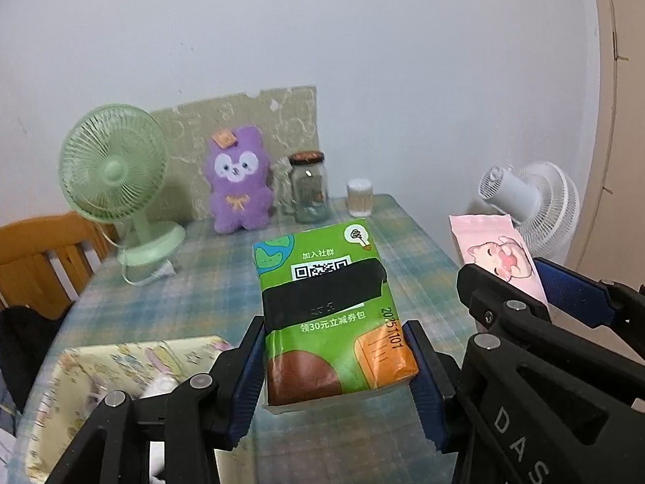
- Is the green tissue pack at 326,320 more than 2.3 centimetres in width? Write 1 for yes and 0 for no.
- 1
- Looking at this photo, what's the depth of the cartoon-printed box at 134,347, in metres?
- Close to 0.227 metres.
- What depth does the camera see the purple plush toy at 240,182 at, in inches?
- 22.8 inches from the camera.
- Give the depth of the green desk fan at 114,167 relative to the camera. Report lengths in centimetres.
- Maybe 39.5 centimetres.
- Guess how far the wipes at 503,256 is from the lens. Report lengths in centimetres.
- The depth is 13.3 centimetres.
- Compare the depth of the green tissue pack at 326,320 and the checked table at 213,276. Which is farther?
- Farther: the checked table
